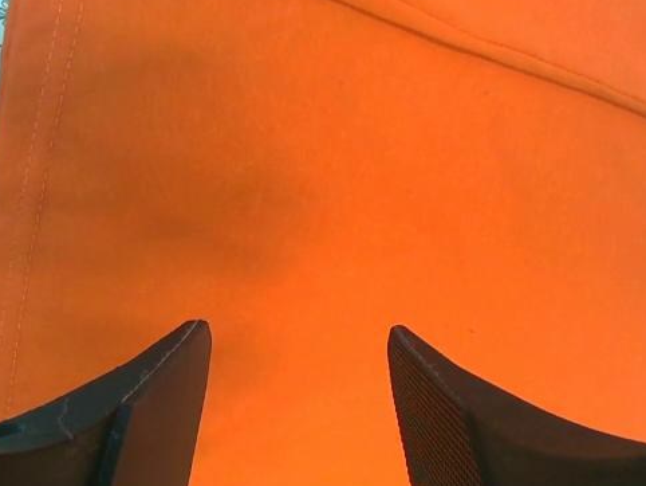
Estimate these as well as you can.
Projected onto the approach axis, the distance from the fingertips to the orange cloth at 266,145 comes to 77 millimeters.
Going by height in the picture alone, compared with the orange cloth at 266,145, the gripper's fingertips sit lower.
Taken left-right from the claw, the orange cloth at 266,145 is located 11 millimeters to the left.
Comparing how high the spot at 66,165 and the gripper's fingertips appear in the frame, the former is higher.
